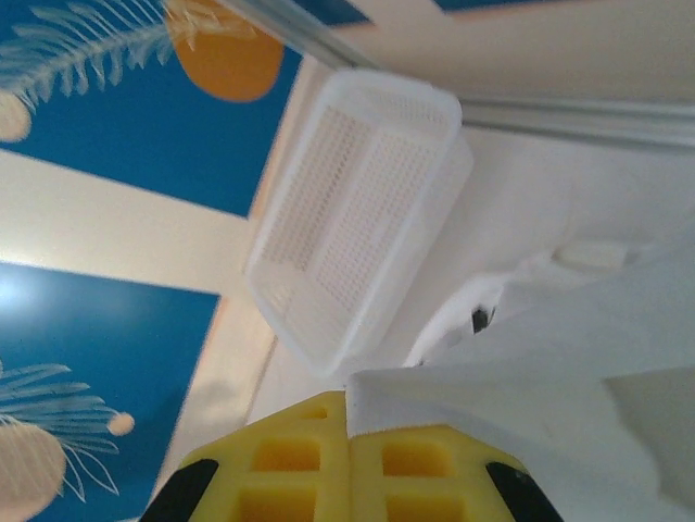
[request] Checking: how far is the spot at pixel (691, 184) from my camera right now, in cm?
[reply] Roughly 35.4 centimetres.
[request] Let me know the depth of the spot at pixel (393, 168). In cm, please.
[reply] Estimated at 60.8 centimetres.
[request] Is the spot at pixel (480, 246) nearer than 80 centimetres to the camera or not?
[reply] Yes
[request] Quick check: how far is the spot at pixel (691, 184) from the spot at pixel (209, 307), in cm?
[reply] About 59.9 centimetres.
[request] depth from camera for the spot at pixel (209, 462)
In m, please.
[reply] Around 0.063 metres.
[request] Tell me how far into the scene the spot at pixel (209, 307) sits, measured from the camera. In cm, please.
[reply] It's about 65.5 centimetres away.
